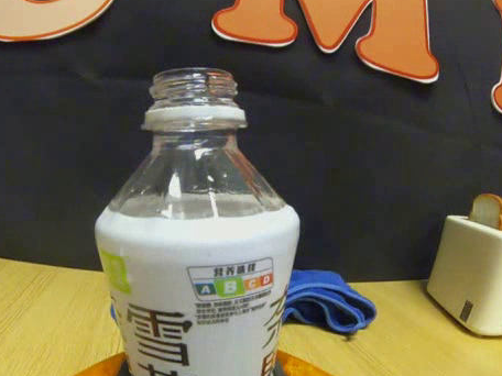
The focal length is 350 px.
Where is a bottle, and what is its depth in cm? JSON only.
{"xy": [196, 223], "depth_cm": 8.1}
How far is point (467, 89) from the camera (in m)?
0.446
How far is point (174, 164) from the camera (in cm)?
9.2
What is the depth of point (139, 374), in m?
0.101
